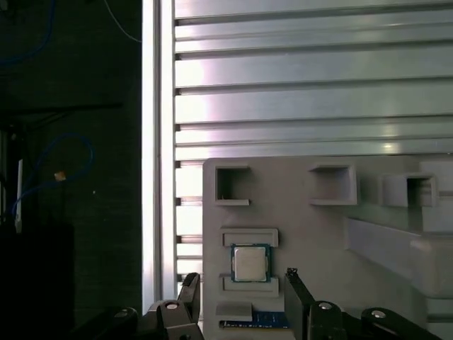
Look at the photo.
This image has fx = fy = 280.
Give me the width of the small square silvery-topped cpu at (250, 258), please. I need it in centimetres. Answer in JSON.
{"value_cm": 3.7}
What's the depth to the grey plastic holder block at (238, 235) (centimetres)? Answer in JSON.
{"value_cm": 27.6}
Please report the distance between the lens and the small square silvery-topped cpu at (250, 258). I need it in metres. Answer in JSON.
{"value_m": 0.269}
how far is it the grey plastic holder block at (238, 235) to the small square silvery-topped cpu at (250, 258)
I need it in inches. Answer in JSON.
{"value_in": 1.0}
